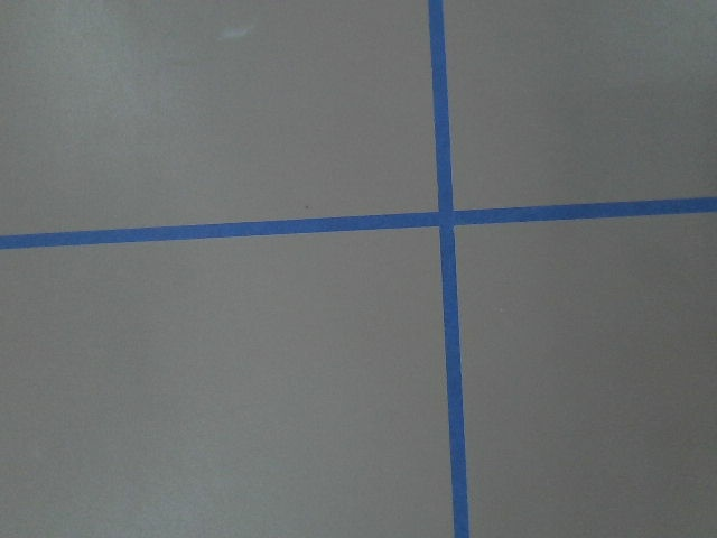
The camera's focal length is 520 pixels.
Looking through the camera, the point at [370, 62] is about 36.6 cm away.
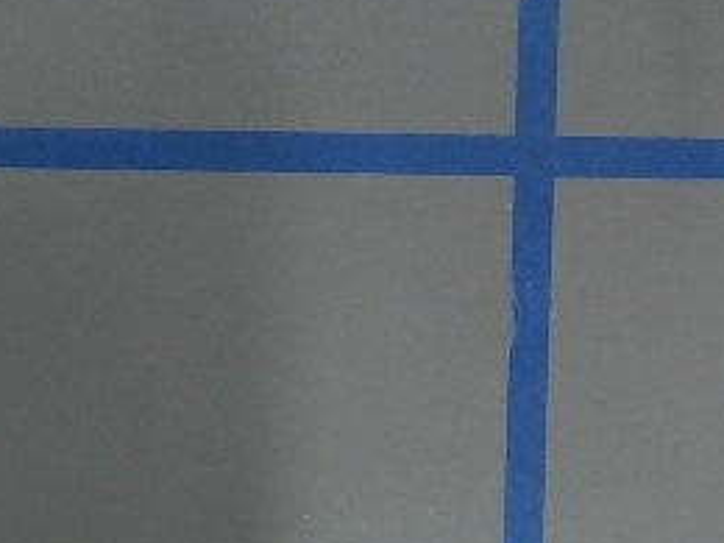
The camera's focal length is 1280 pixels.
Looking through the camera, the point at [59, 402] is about 32.5 cm away.
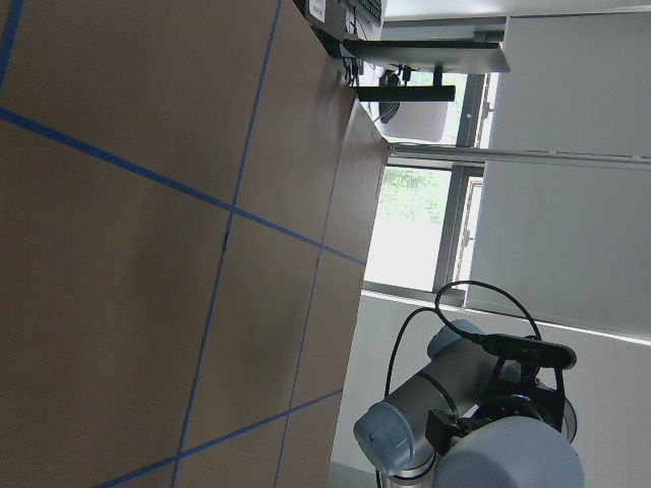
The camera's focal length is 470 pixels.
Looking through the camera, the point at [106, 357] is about 56.5 cm away.
